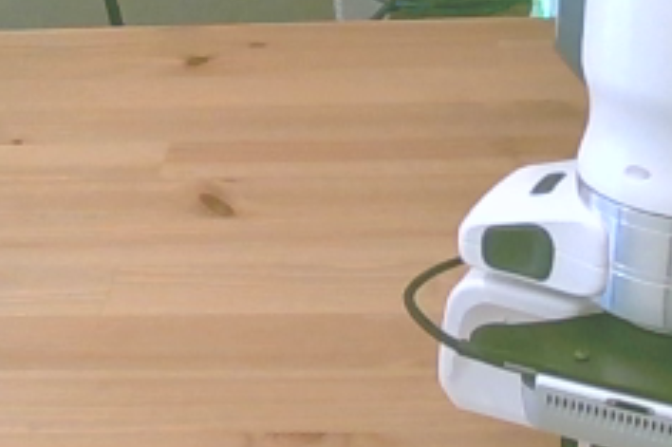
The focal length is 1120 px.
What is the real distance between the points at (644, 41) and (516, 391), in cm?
17.8
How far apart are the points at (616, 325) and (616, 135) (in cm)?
8.3
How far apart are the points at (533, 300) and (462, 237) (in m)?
0.038
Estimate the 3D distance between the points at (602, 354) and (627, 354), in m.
0.011
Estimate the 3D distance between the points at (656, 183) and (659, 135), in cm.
1.8
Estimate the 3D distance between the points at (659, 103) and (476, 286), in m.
0.122
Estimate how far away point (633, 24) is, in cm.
38.2
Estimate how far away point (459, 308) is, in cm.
46.9
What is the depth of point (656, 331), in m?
0.428
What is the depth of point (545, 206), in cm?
44.2
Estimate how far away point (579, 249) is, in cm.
42.1
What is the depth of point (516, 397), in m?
0.478
